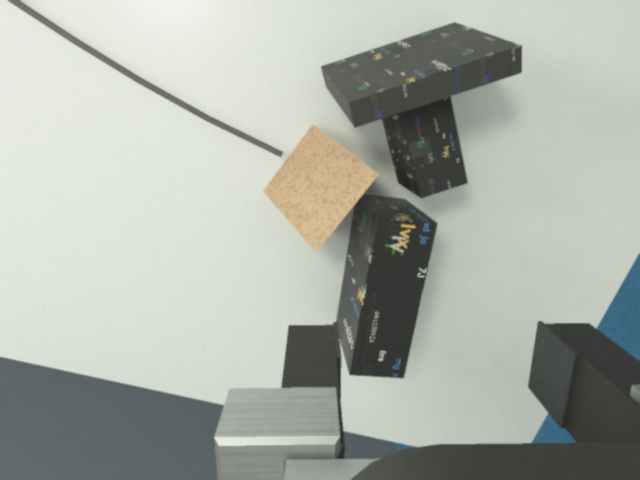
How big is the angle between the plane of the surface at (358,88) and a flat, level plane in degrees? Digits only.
72
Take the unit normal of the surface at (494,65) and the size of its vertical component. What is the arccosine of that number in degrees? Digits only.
18
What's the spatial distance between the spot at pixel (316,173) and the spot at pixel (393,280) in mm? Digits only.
113
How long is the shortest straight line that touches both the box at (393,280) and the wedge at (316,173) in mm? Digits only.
18
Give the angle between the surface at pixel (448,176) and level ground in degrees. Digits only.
0
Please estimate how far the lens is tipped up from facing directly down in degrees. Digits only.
18
